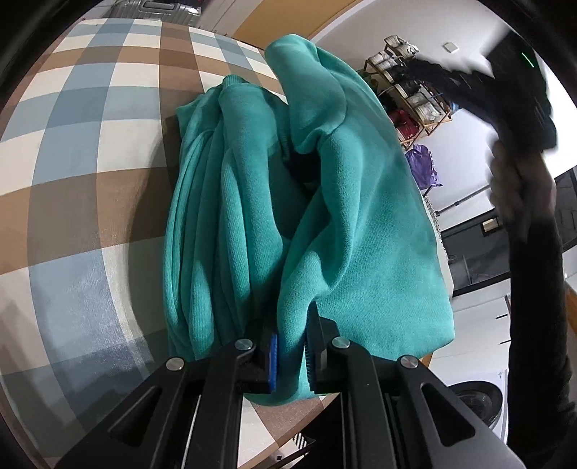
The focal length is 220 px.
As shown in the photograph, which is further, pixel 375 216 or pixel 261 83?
pixel 261 83

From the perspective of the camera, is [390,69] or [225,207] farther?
[390,69]

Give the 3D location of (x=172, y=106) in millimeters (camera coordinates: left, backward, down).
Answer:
(117, -173, -143)

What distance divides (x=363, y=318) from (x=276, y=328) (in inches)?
2.42

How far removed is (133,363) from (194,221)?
0.101 meters

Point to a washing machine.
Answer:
(480, 400)

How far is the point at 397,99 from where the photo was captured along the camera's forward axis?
991 millimetres

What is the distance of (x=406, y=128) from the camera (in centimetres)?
101.1

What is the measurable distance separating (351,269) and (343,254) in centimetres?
2.1

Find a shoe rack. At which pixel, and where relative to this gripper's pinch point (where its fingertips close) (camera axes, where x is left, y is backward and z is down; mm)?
[408, 93], offset (-696, -781, -908)

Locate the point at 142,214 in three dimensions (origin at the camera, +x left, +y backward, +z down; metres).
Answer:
(0.102, -0.132, -0.022)

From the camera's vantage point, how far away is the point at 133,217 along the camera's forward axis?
0.417ft

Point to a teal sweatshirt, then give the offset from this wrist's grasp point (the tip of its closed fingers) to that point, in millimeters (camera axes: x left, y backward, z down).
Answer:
(325, 216), offset (-22, 6, -51)

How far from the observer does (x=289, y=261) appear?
117 millimetres

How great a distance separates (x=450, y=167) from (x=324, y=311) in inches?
59.47

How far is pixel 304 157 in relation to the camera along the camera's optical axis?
137 millimetres

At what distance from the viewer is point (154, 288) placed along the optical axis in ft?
0.410

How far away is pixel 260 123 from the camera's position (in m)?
0.130

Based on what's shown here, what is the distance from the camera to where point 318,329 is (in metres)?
0.092

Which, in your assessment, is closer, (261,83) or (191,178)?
(191,178)
